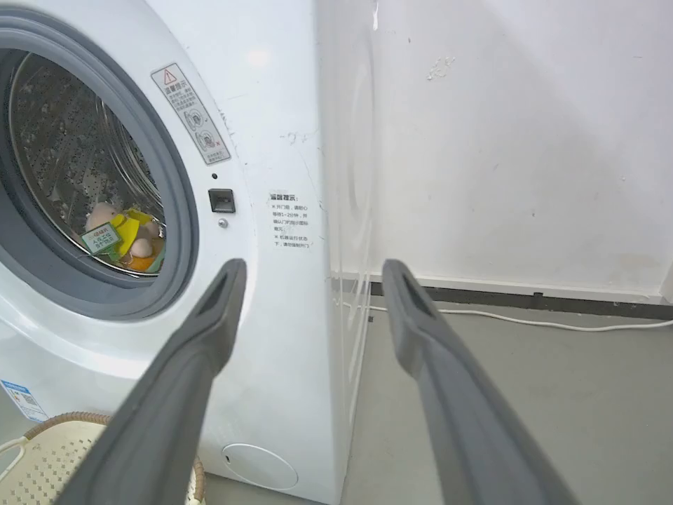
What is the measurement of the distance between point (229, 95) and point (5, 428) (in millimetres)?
830

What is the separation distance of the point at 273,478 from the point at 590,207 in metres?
0.769

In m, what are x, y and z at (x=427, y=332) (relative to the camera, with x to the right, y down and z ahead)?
(0.022, 0.019, 0.086)

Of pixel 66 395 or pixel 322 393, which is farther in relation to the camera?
pixel 66 395

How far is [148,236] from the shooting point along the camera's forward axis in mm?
552

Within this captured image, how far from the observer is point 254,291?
1.019 feet

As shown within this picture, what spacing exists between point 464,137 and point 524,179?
0.150 metres

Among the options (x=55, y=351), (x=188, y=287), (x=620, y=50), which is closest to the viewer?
(x=188, y=287)

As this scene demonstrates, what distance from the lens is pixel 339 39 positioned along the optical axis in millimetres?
255

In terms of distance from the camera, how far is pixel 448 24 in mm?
618

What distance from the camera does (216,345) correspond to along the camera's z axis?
3.21 inches

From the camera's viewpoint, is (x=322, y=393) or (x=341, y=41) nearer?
(x=341, y=41)

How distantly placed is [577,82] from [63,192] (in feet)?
2.911

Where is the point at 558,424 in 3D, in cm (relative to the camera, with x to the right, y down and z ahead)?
(38.1, 29.7, 61.7)

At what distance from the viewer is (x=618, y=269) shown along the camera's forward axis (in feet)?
2.555

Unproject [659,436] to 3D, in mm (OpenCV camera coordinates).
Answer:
(531, 303, 587)

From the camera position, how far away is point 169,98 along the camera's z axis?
25.8 centimetres

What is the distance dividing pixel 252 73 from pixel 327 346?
23.8 cm

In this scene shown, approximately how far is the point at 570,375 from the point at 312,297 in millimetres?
654

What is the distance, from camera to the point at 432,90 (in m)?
0.675

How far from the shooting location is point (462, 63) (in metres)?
0.645

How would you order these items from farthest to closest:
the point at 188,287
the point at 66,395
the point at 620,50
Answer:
1. the point at 620,50
2. the point at 66,395
3. the point at 188,287

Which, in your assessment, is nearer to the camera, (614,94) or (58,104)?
(58,104)
